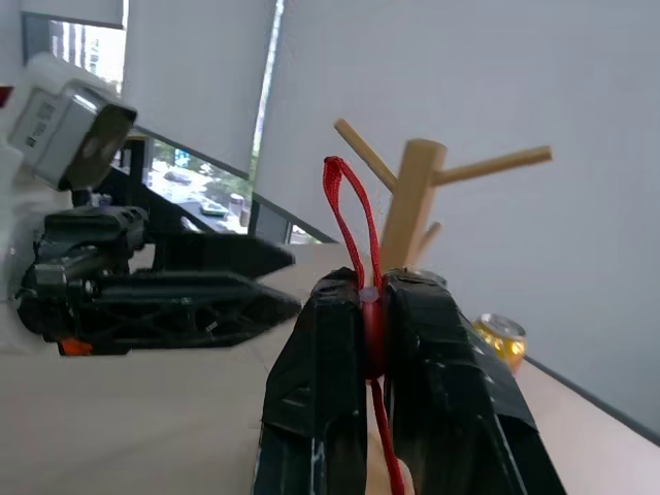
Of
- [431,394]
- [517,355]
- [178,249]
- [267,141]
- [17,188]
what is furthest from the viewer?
[267,141]

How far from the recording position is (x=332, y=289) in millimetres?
84

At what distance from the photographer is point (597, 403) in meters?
0.616

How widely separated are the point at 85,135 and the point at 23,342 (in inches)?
3.09

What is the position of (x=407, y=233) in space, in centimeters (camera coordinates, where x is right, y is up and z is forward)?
(5.3, 0.9, 26.1)

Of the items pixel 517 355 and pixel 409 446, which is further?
pixel 517 355

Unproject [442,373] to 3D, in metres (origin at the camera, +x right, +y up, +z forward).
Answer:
(0.018, -0.019, 0.061)

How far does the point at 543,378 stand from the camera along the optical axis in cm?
54.3

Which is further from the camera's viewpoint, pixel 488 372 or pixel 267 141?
pixel 267 141

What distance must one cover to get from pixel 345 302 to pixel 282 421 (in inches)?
1.00

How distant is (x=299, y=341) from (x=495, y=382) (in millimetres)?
32

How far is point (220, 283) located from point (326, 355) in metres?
0.077

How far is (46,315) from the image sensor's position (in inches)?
5.48

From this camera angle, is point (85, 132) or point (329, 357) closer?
point (329, 357)

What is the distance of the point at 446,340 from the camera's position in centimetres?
6.6

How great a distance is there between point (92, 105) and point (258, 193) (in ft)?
3.485

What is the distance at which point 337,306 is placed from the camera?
0.076 m

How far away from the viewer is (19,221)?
14.8 centimetres

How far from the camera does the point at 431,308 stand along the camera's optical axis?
2.88 inches

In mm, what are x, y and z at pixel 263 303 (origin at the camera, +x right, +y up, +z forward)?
(-18, -17, 123)

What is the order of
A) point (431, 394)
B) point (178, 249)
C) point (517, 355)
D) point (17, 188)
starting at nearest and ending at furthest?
point (431, 394), point (17, 188), point (178, 249), point (517, 355)

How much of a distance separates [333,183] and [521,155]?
0.170 m

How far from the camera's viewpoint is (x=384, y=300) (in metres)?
0.084
